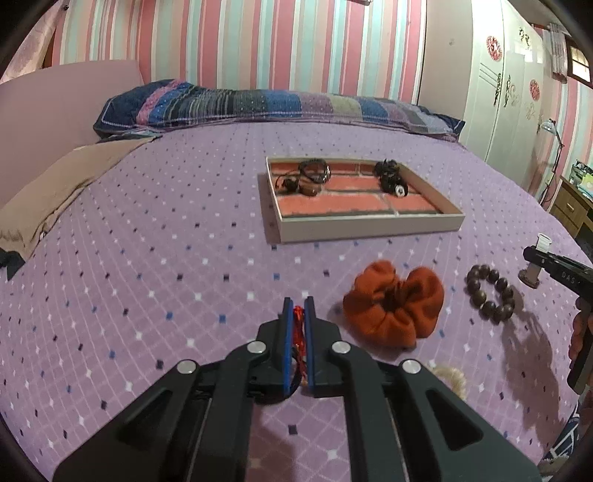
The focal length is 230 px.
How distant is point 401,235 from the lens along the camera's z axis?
318mm

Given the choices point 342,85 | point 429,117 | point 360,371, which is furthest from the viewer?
point 342,85

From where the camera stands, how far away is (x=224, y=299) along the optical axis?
8.30 inches

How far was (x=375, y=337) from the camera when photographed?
171mm

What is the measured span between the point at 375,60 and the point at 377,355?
1983mm

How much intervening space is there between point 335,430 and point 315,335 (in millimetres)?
109

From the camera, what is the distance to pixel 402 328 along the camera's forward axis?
158 millimetres

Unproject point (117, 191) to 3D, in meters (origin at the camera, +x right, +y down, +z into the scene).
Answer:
(-0.412, -0.119, 0.395)

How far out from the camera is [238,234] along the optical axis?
11.56 inches

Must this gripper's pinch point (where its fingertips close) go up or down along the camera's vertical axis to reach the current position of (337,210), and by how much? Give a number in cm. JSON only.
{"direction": "up", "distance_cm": 8.6}

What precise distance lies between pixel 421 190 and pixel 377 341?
39.9cm

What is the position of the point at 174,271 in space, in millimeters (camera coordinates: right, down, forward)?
(-139, 32, 232)

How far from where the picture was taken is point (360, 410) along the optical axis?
0.144 feet

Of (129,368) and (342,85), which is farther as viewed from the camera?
(342,85)

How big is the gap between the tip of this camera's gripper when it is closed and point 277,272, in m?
0.117

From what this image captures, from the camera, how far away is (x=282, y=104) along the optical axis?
951mm

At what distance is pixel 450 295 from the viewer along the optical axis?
8.99 inches

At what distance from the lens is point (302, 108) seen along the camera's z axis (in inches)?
38.14

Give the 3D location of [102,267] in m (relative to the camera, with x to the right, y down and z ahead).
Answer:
(-0.257, 0.033, 0.220)

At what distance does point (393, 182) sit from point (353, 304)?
348 millimetres

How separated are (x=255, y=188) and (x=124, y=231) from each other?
0.795 feet

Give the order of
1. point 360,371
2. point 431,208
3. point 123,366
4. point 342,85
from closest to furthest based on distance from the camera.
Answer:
point 360,371 < point 123,366 < point 431,208 < point 342,85

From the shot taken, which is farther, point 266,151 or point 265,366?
point 266,151

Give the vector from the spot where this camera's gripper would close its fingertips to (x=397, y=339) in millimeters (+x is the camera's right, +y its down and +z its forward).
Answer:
(82, 44, 31)

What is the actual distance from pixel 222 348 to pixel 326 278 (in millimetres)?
130

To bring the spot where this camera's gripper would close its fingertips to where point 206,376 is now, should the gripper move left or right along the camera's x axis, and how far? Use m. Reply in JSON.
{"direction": "left", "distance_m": 0.029}

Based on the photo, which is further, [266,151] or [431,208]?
[266,151]
